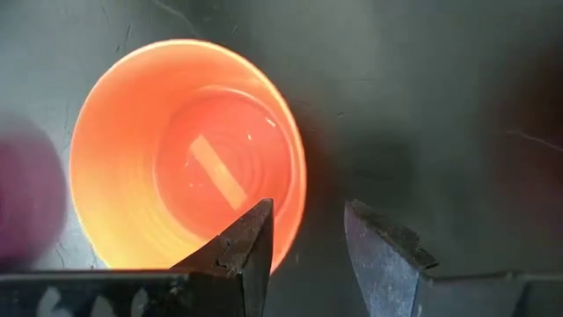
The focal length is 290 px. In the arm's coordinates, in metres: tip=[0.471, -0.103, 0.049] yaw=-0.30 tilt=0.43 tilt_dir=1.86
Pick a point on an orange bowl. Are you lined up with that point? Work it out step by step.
Orange bowl: at (189, 153)
Going straight down, the gripper lands at: (323, 197)
Gap right in the picture ≈ -0.074 m
Gap up in the picture ≈ 0.023 m
Picture right, in the arm's axes = (cos(yaw), sin(yaw)) = (cos(-0.30), sin(-0.30)) = (0.955, -0.296)
Picture up, in the arm's axes = (-sin(yaw), cos(yaw)) = (0.296, 0.955)
Move = gap right × picture right + gap up × picture up = -0.074 × (0.955, -0.296) + 0.023 × (0.296, 0.955) = (-0.064, 0.044) m
Target = tip + move = (0.471, -0.103) + (-0.064, 0.044) = (0.407, -0.059) m
Distance to move = √((-0.064)² + 0.044²) = 0.078 m
Lined up (within 0.02 m)? 0.078 ≥ 0.02, so no
